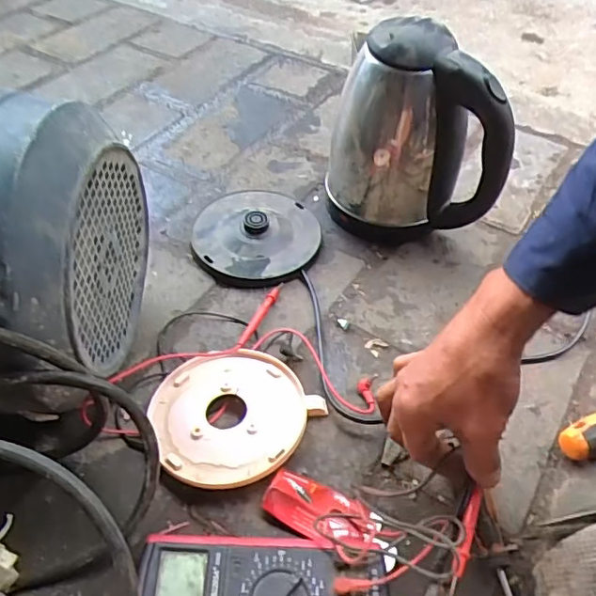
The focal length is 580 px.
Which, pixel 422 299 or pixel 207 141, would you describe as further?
pixel 207 141

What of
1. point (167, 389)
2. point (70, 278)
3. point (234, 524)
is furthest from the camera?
point (167, 389)

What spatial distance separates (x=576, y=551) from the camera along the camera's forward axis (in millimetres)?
432

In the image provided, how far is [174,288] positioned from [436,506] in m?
0.35

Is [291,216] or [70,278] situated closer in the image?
[70,278]

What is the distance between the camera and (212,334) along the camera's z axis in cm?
60.9

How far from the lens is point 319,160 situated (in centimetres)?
82.5

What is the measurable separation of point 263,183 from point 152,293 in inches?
9.13

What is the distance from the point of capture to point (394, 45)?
1.890ft

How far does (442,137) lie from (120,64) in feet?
2.23

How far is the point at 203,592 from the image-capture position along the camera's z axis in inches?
16.06

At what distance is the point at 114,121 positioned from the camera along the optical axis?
0.90m

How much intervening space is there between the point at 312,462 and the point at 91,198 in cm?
28.8

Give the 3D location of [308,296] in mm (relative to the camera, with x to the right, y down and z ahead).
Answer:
(12, -2, 644)

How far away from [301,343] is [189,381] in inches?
4.72

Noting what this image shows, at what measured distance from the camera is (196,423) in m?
0.52

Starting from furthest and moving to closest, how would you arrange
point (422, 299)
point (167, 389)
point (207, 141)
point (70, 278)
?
point (207, 141) → point (422, 299) → point (167, 389) → point (70, 278)

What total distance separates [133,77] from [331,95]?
0.35 metres

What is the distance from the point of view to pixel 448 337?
38.7cm

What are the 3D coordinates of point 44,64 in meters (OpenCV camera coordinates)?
(-0.448, -0.413, 1.022)

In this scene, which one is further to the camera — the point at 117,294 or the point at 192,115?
the point at 192,115

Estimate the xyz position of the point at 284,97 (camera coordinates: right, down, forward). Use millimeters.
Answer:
(-22, -330, 952)

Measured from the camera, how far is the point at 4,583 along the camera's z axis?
409mm
